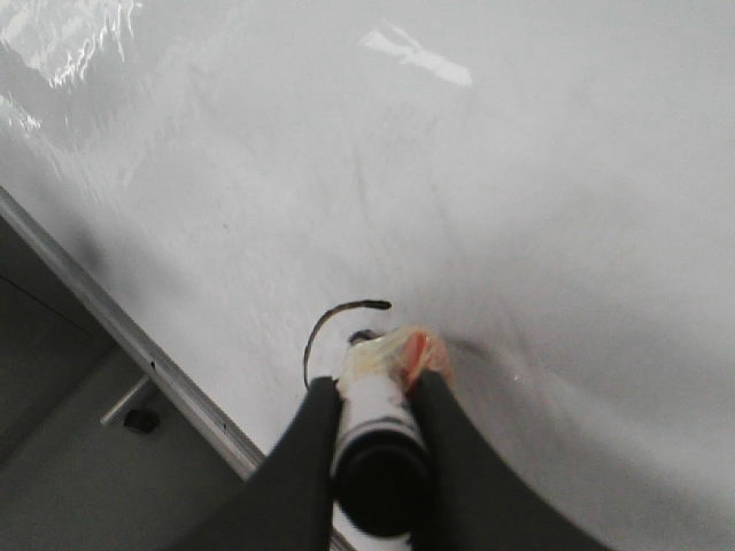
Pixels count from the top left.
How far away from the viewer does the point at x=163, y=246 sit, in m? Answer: 0.290 m.
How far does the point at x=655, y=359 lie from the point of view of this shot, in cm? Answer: 15.3 cm.
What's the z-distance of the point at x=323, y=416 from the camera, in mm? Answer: 94 mm.
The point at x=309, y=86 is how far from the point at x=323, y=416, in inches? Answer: 5.8 in.
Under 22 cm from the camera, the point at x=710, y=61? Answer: Yes.
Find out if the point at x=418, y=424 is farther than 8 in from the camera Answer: No.
